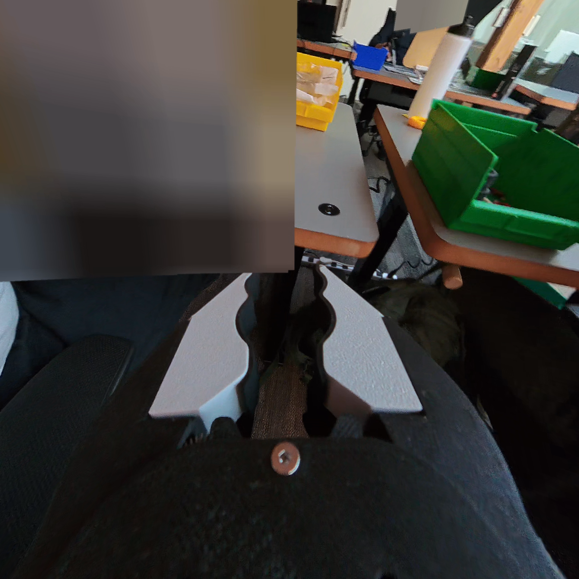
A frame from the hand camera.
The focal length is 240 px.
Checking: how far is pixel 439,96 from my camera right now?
roughly 70.1 centimetres

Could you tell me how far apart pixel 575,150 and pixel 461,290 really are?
roughly 30.3 centimetres

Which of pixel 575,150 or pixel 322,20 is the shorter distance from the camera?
pixel 575,150

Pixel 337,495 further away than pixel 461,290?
no

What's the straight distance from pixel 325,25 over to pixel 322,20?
roughly 3.3 centimetres

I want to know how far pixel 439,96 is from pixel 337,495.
roughly 98.1 centimetres

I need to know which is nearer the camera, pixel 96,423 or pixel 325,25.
pixel 96,423

